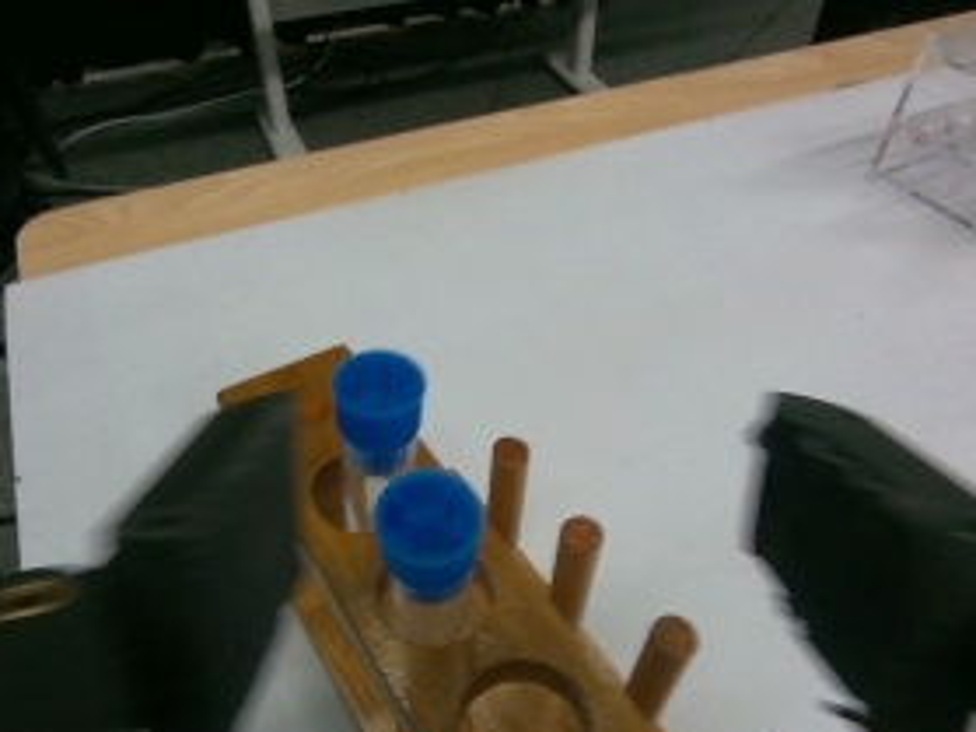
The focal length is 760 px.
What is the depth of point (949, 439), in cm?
28.7
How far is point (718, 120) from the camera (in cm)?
46.0
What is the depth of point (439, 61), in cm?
199.2
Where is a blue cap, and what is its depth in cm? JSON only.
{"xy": [428, 513], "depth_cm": 11.8}
